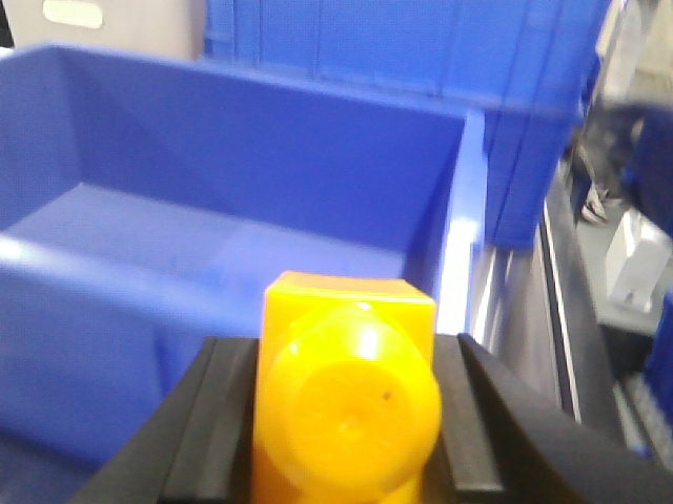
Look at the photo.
What's the camera's distance to the yellow brick seen at column 347, row 394?

7.7 centimeters.

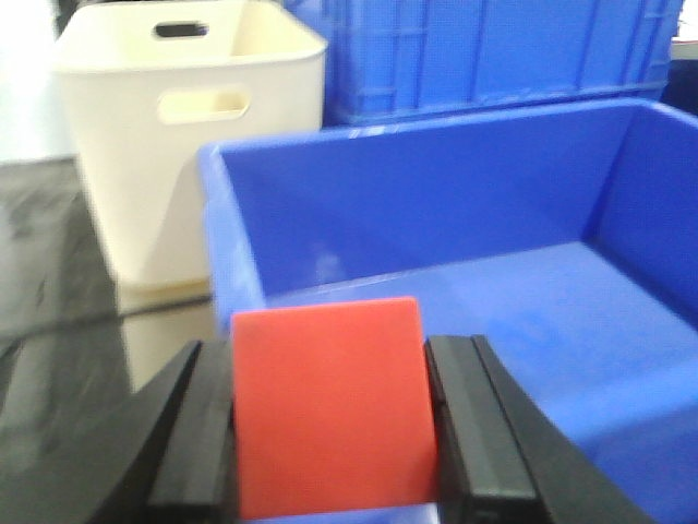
What's the camera's distance to the red block seen at column 329, row 407?

9.3 centimeters.

